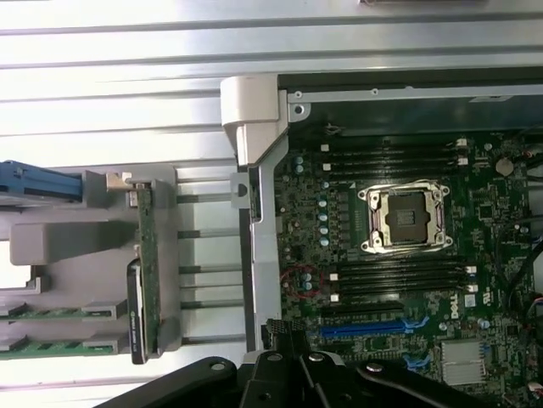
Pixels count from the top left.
1. Any idea how far the motherboard near <339, 255> is from the processor socket near <405, 218>?
Straight line: 8.3 centimetres.
2. Any idea how far point <138, 231> is from the ram near <62, 314>?
Straight line: 14.2 centimetres.
3. Any idea how far point <103, 232> is from the holder near <60, 246>?
Straight line: 8.7 centimetres.
4. Any idea how far point <125, 301> is from point <529, 112>?
Straight line: 43.7 centimetres.
5. Any idea how far point <471, 121> is from point <290, 115>?
Straight line: 22.0 centimetres.
6. What's the range from the camera to the motherboard near <339, 255>?
36.3 centimetres from the camera.
7. depth of the holder near <60, 246>
The depth is 24.9 centimetres.
8. Point <125, 301> and point <138, 231>: which of them is farther from the lens?
It's point <125, 301>.
